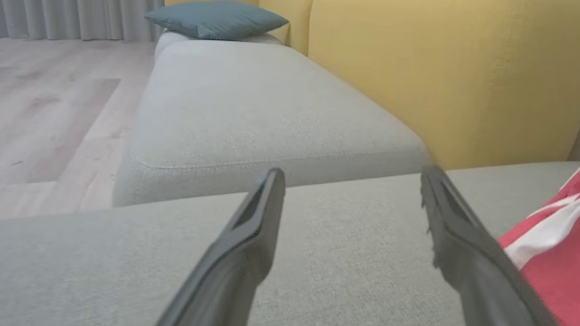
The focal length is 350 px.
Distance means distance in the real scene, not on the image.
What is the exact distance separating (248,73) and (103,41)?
2867mm

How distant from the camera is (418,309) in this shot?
0.827 feet

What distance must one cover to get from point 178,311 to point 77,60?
2.946 m

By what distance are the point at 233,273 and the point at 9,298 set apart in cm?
28.4

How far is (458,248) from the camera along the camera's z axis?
72 millimetres

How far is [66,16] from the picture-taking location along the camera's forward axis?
3.183 meters

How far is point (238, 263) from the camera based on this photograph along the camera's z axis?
77 millimetres

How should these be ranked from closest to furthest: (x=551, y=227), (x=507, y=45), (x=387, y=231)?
(x=551, y=227)
(x=387, y=231)
(x=507, y=45)

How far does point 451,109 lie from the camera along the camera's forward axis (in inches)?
26.06

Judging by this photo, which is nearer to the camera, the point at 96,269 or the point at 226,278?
the point at 226,278

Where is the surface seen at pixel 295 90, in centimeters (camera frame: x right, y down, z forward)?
(1.4, -17.2, 83.6)

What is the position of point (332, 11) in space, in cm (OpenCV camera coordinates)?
(15.6, -55.5, 126.2)

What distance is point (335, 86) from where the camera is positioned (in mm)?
949

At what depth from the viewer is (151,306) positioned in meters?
0.266

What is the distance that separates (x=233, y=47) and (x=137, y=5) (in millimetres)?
2489

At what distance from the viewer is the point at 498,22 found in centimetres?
55.3

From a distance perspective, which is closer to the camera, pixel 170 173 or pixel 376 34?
pixel 170 173

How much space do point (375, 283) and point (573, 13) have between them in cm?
62.2

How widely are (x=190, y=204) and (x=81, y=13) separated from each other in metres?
3.485

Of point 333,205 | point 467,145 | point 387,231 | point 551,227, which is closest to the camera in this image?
point 551,227

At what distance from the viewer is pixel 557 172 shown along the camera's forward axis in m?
0.505

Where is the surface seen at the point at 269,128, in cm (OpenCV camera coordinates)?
(-3.4, -6.1, 63.7)

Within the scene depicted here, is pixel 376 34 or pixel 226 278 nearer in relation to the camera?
pixel 226 278
